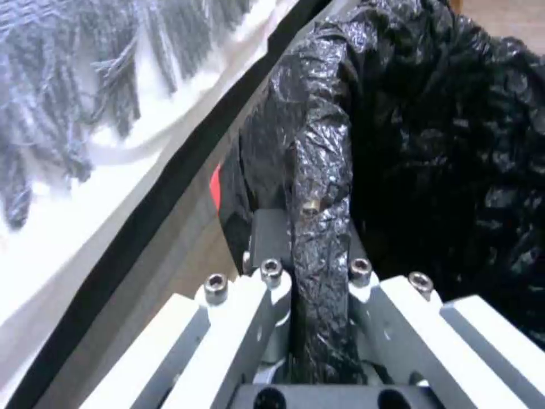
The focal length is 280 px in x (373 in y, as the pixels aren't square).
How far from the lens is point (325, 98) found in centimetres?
11.4

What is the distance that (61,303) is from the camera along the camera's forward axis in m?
0.242

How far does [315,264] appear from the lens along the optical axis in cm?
9.3

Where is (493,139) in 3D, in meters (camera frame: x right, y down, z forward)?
(0.139, -0.031, 0.171)

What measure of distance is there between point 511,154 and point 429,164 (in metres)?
0.046

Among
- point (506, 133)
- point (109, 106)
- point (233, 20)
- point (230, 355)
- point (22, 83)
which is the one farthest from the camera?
point (233, 20)

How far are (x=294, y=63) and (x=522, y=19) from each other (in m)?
1.523

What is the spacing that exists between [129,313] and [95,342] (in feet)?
0.241

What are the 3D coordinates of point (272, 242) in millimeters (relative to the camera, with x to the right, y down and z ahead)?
(1, 11, 107)

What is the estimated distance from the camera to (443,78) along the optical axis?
6.30 inches

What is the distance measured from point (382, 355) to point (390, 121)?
0.114 metres

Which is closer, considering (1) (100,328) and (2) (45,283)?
(2) (45,283)

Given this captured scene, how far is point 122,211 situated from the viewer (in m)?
0.294

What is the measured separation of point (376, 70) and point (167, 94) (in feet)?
0.815

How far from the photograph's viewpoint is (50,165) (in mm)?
215

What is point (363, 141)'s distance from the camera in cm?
16.4

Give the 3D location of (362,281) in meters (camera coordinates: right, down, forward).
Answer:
(0.030, 0.019, 0.092)

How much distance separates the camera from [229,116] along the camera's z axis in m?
0.559

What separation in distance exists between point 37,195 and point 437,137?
28.7 centimetres

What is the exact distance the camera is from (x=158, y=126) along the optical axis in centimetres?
31.2

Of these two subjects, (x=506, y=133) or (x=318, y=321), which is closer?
(x=318, y=321)

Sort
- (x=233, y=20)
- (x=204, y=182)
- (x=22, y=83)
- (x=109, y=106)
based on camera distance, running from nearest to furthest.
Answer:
(x=22, y=83) < (x=109, y=106) < (x=233, y=20) < (x=204, y=182)

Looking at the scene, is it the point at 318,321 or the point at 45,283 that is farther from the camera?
the point at 45,283
